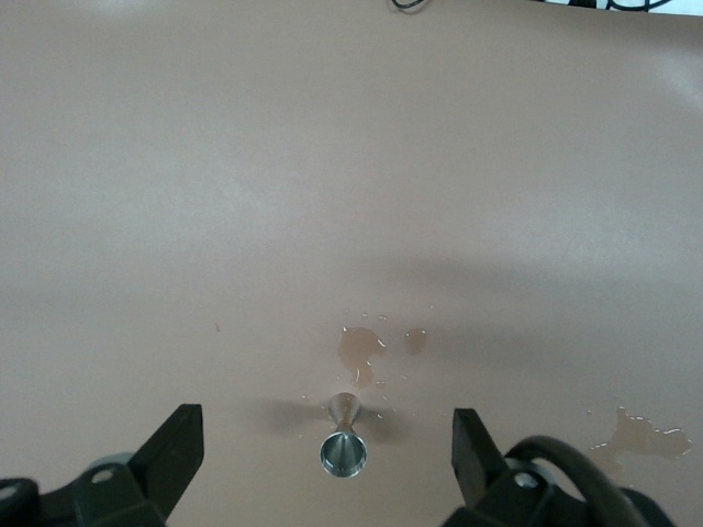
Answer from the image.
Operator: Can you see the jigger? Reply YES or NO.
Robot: YES.
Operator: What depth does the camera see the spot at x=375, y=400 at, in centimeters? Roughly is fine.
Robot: 54
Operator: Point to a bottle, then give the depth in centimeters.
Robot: Bottle not found.
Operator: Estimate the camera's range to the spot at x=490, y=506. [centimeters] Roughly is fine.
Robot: 9
